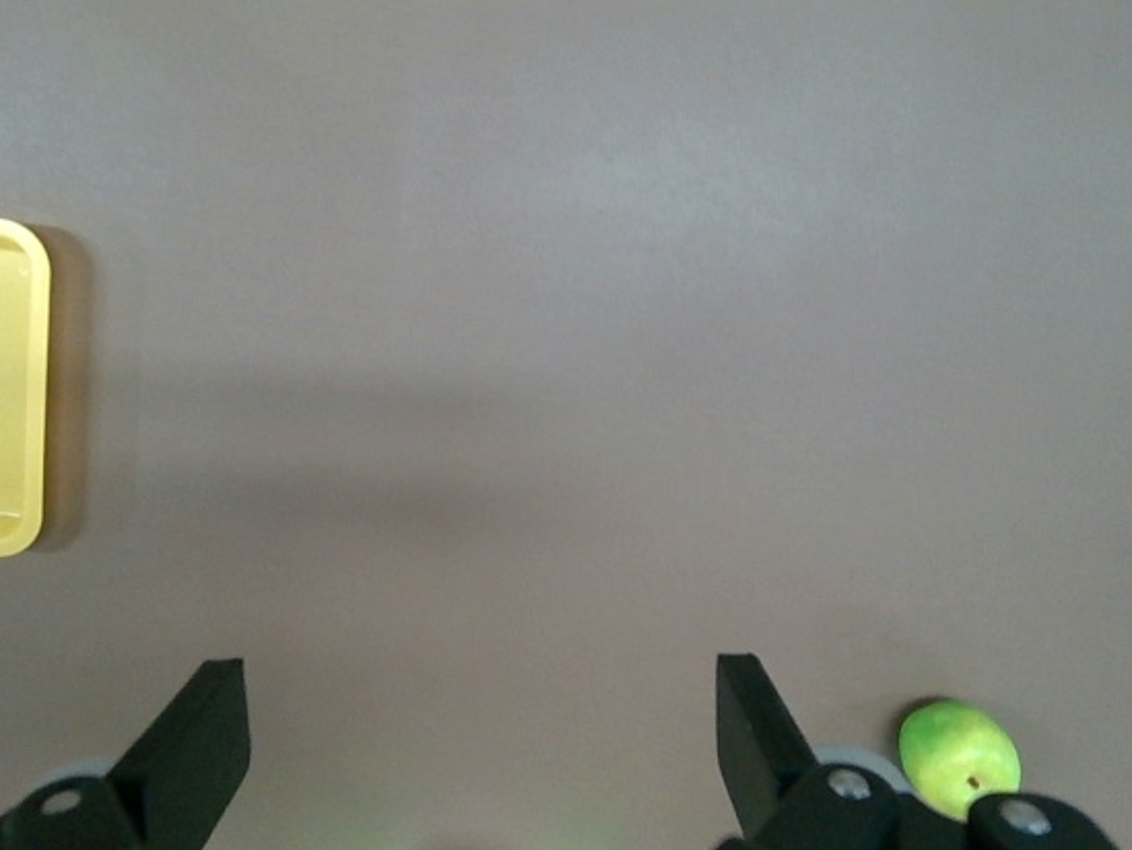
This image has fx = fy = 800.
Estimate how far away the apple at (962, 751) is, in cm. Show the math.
Physical span ≈ 8.0 cm
Endpoints: (910, 780), (1003, 730)
Apparent span = √((1003 − 910)² + (780 − 730)²) = 106 px
Depth = focal length × physical span / apparent span = 800 × 8.0 / 106 = 60.4 cm
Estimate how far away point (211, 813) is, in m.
0.13
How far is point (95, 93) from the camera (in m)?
0.61
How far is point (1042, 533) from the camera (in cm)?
63.6
